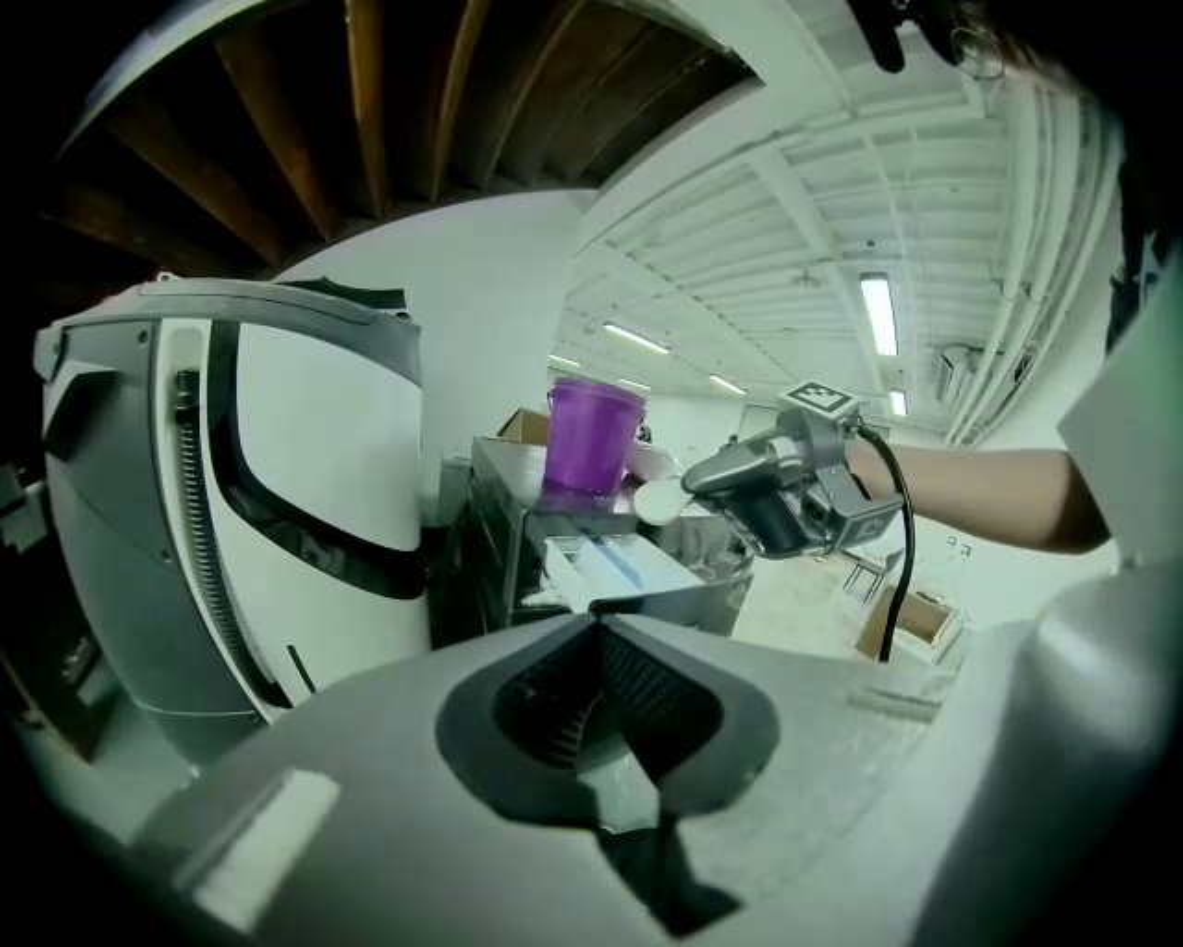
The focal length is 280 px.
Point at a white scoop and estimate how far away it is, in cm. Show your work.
Pixel: (655, 502)
Opposite edges: (639, 515), (680, 487)
Span in pixels = √((680 - 639)² + (515 - 487)²) = 50 px
Real span ≈ 4.7 cm
Depth = focal length · real span / span in pixels = 280 · 4.7 / 50 = 26.3 cm
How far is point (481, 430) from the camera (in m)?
1.66
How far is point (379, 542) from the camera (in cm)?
35.7
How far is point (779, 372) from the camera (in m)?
3.85
